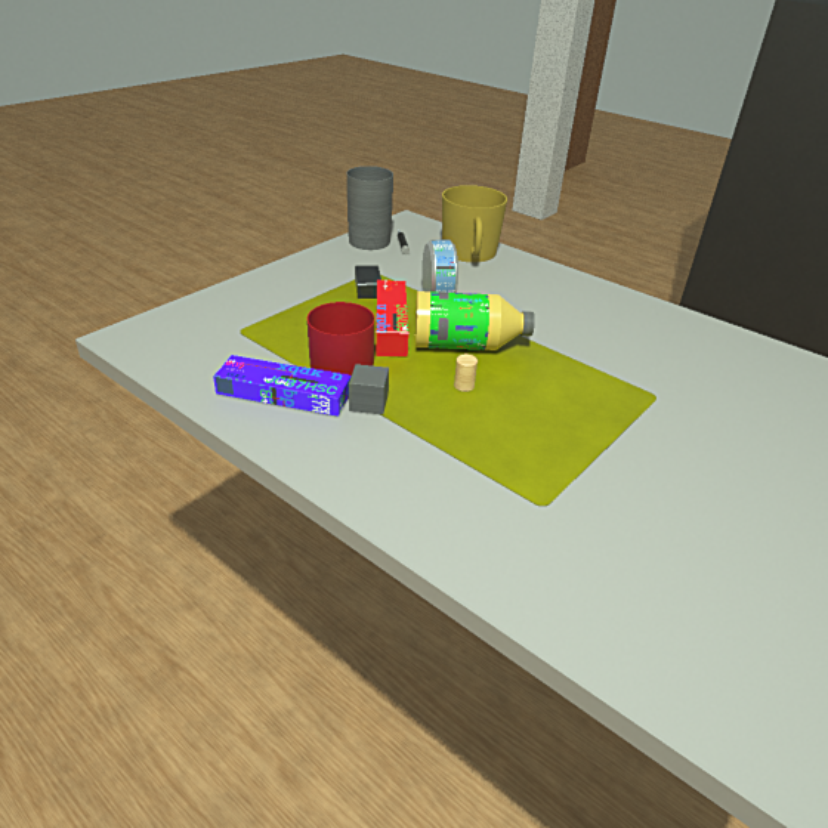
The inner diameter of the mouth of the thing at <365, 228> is 6.8 cm.
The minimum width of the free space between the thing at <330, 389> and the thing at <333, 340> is 1.8 cm.
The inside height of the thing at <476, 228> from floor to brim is 8.6 cm.
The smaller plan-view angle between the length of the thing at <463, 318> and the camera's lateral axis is 0 degrees.
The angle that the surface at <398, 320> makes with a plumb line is 90 degrees.
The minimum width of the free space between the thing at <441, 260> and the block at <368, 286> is 5.8 cm.
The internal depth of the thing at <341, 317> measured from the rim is 5.8 cm.
